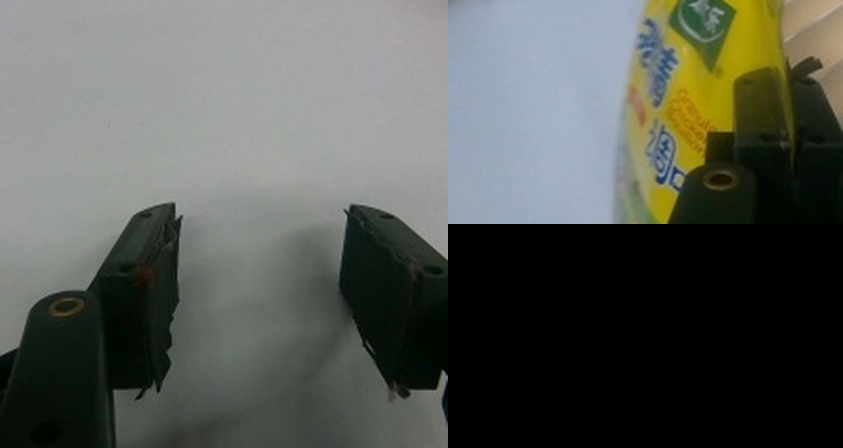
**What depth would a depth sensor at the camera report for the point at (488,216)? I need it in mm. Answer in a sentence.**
The camera depth at the point at (488,216) is 308 mm.

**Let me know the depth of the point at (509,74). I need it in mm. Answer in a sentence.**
From the lens, the point at (509,74) is about 369 mm away.

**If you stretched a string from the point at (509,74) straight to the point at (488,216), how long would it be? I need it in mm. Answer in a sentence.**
In the real scene, the point at (509,74) and the point at (488,216) are separated by 112 mm, point to point.

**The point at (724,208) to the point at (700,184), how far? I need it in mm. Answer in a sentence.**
From the point at (724,208) to the point at (700,184) it is 7 mm.

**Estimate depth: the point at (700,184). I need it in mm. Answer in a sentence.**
From the look of it, the point at (700,184) is 73 mm from the camera.

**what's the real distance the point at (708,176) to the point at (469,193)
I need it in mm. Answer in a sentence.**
The segment joining the point at (708,176) and the point at (469,193) has a length of 278 mm.

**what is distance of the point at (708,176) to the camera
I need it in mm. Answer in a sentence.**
The point at (708,176) appears at a camera distance of 75 mm.

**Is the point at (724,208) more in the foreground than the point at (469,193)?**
Yes.

